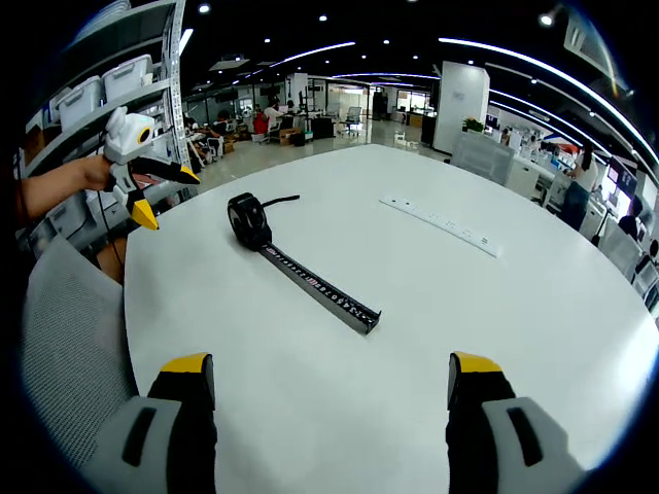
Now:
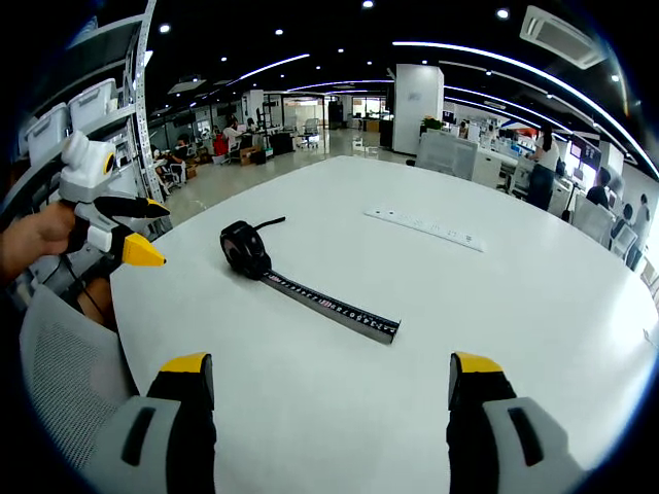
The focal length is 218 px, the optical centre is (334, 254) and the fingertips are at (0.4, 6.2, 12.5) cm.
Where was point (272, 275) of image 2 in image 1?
[270, 247]
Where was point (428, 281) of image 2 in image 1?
[429, 277]
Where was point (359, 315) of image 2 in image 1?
[341, 298]
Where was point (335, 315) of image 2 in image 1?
[318, 295]
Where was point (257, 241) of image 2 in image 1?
[259, 212]
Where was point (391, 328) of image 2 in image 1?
[370, 318]
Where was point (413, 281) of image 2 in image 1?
[411, 274]
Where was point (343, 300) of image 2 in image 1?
[330, 282]
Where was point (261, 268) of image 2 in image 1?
[260, 239]
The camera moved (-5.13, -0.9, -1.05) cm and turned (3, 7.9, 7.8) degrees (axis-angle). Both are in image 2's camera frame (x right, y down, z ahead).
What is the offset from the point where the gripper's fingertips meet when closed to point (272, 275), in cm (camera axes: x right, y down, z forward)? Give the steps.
Same point in image 1: (270, 247)
Lens distortion: small
With the camera's turn undone = (270, 247) rotated by (-3, -7.9, -7.8) degrees = (236, 270)
Disparity in x = 236 - 272 = -36 px
Pixels from centre = 236 - 334 = -98 px
Depth = (focal length * move right - pixels from centre * move ahead) / disparity = (218 * (-5.13) - (-98) * (-1.05)) / (-36) = (-1118.34 - 102.9) / (-36) = -1221.24 / (-36) = 33.9 cm
Right of the camera: about -9.9 cm
Down from the camera: about 3.3 cm
From the fingertips = (right, down, depth) - fingertips = (-9.9, 3.3, 33.9) - (0.4, 6.2, 12.5) = (-10.3, -2.9, 21.4) cm
Is that point where the fingertips would close? no
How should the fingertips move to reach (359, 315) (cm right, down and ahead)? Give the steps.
Same point in image 1: (341, 298)
Lens distortion: small
With the camera's turn undone = (341, 298) rotated by (-3, -7.9, -7.8) degrees = (318, 311)
Disparity in x = 318 - 359 = -41 px
Pixels from centre = 318 - 334 = -16 px
Depth = (focal length * move right - pixels from centre * move ahead) / disparity = (218 * (-5.13) - (-16) * (-1.05)) / (-41) = (-1118.34 - 16.8) / (-41) = -1135.14 / (-41) = 27.7 cm
Right of the camera: about 3.4 cm
Down from the camera: about 8.0 cm
From the fingertips = (right, down, depth) - fingertips = (3.4, 8.0, 27.7) - (0.4, 6.2, 12.5) = (3.0, 1.8, 15.2) cm
Is that point where the fingertips would close? no
